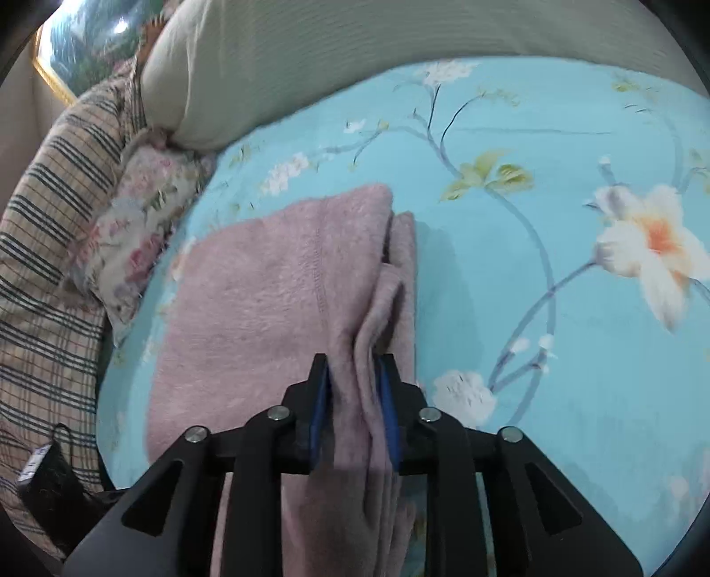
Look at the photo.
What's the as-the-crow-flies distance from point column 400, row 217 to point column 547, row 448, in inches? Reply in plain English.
The actual distance between point column 400, row 217 and point column 547, row 448 is close to 5.7 in.
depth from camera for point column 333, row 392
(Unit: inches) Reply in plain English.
The image puts point column 333, row 392 at a depth of 4.1 in.
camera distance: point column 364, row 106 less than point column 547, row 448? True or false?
false
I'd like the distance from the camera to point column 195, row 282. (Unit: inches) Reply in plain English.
The z-distance from the camera to point column 195, row 282 is 7.8 in.
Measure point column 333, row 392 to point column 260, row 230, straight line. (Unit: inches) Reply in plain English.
Straight-line distance, point column 333, row 392 to point column 260, row 230: 5.3 in.
